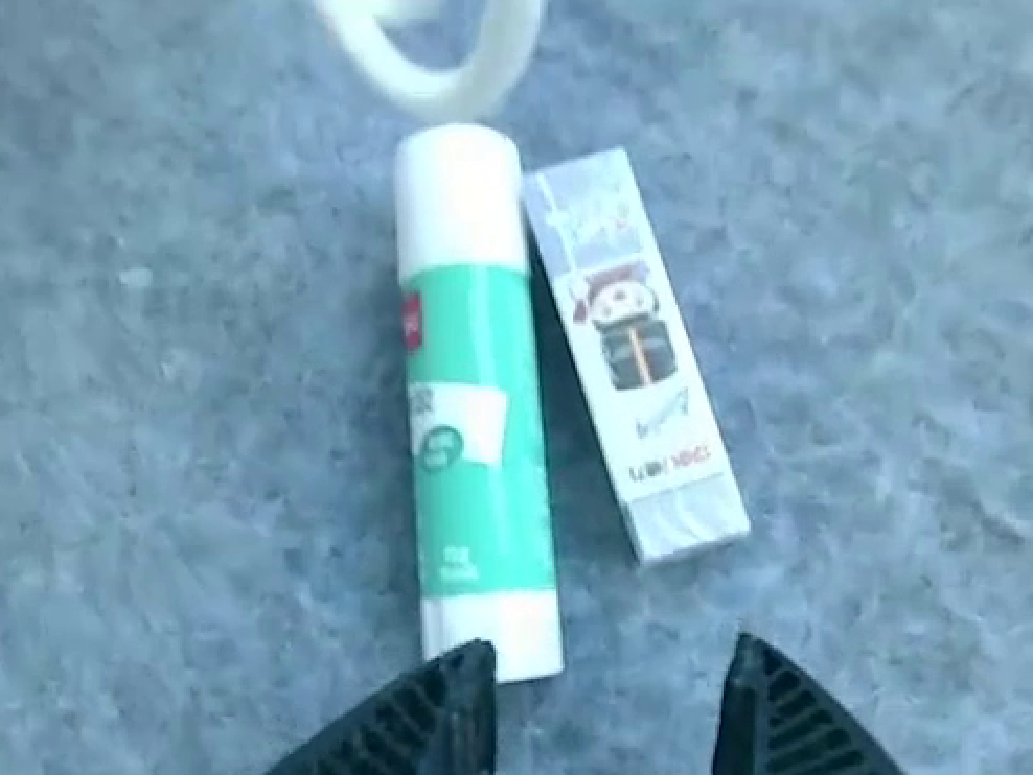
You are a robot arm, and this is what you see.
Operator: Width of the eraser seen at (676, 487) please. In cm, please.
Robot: 1.7cm
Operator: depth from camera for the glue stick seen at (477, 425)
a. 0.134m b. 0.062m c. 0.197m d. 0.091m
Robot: a
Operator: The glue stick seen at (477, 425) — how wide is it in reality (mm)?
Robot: 19mm
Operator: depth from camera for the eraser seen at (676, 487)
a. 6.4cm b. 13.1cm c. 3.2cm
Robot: b
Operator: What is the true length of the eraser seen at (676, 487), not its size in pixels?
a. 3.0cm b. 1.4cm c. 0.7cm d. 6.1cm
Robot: d
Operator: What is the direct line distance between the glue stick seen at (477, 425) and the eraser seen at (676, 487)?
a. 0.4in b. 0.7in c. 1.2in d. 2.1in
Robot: c
